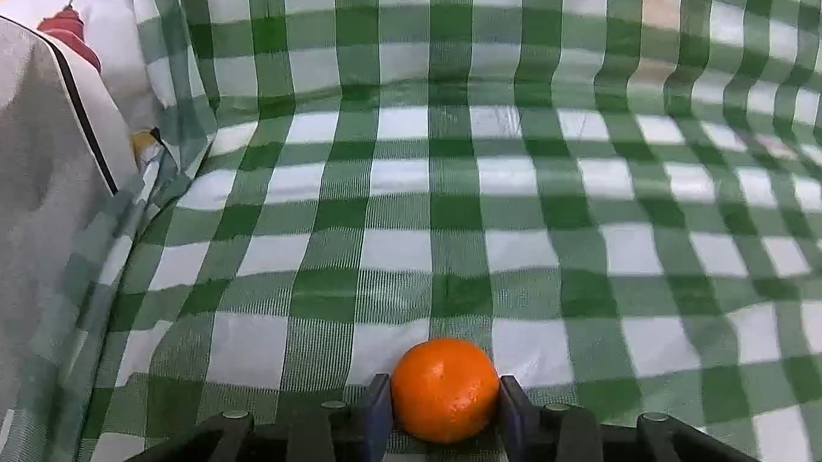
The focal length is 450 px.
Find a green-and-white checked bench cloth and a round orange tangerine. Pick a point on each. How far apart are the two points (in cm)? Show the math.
Green-and-white checked bench cloth: pixel (521, 212), depth ≈ 24.3 cm
Round orange tangerine: pixel (445, 398), depth ≈ 13.9 cm
Offset across the image ≈ 8.4 cm
Depth offset = 24.3 - 13.9 = 10.4 cm
Total distance = sqrt(offset across the image^2 + depth offset^2) = sqrt(8.4^2 + 10.4^2) = 13.4 cm
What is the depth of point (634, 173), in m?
0.266
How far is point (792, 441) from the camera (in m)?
0.161
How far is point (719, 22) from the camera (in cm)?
26.4
